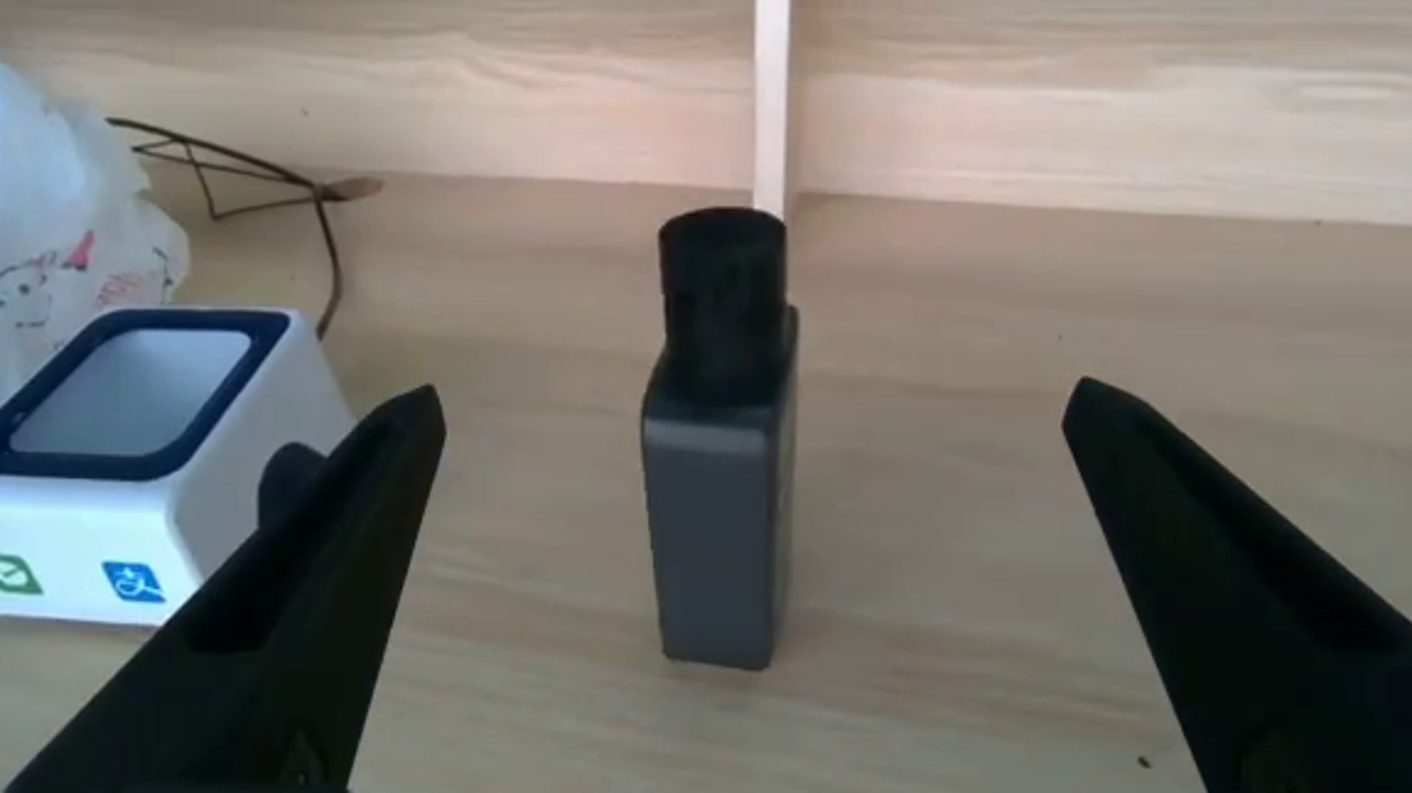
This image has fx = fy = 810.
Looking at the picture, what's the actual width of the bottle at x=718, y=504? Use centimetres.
approximately 3.8cm

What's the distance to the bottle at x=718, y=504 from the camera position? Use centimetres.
approximately 21.2cm

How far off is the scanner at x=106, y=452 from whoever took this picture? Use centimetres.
approximately 26.5cm

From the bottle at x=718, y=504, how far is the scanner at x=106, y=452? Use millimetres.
approximately 210mm

